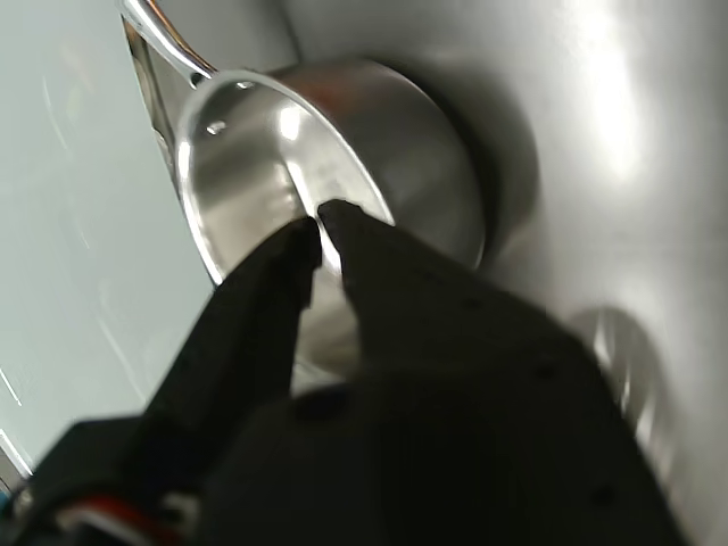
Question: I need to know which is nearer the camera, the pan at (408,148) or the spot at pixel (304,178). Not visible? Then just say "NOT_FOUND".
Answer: the pan at (408,148)

